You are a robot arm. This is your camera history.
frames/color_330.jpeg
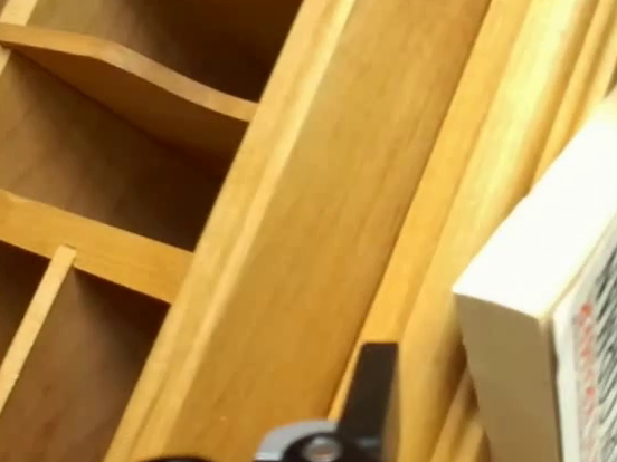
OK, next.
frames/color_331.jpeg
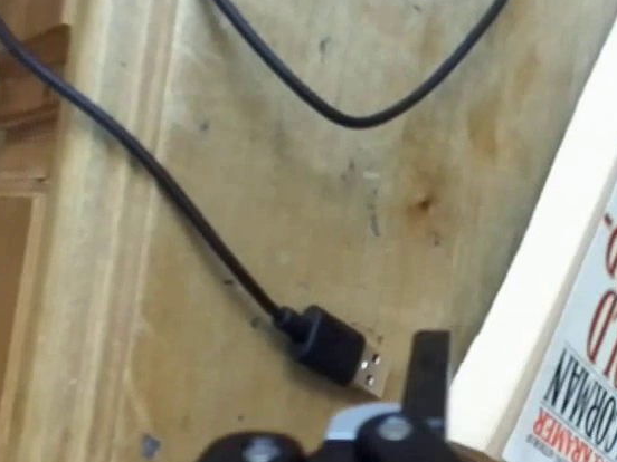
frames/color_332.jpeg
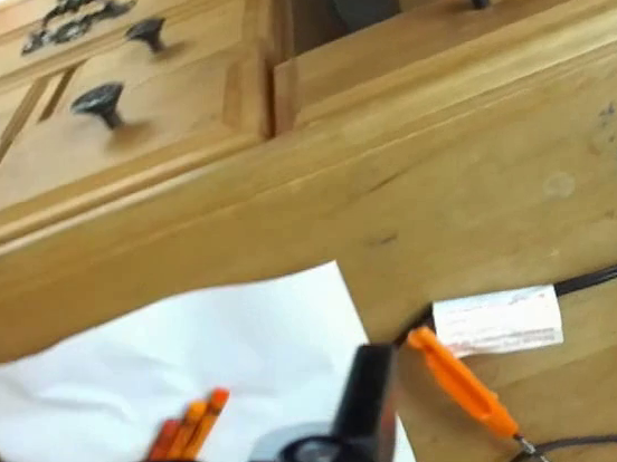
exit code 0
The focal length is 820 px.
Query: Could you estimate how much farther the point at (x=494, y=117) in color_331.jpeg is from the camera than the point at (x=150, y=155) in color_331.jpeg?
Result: 0.06 m
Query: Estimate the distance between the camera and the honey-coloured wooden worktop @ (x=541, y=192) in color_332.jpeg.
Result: 0.40 m
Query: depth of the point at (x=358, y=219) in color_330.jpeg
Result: 0.20 m
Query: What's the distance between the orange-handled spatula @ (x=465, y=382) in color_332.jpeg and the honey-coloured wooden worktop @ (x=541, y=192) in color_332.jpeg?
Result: 0.12 m
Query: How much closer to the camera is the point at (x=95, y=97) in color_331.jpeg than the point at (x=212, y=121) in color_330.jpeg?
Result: 0.16 m
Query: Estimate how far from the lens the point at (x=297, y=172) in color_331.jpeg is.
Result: 0.20 m
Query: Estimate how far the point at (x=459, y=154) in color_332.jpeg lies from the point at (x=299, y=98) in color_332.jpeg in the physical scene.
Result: 0.09 m
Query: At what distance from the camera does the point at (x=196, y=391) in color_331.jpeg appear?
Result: 0.19 m
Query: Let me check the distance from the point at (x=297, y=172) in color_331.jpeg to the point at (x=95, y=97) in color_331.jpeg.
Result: 0.05 m
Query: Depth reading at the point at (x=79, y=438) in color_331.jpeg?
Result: 0.18 m
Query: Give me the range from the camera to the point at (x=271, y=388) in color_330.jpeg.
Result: 0.19 m
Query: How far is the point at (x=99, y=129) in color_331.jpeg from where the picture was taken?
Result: 0.18 m
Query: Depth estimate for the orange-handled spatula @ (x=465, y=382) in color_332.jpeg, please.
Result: 0.44 m
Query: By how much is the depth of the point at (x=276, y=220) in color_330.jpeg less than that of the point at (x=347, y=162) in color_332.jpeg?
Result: 0.20 m
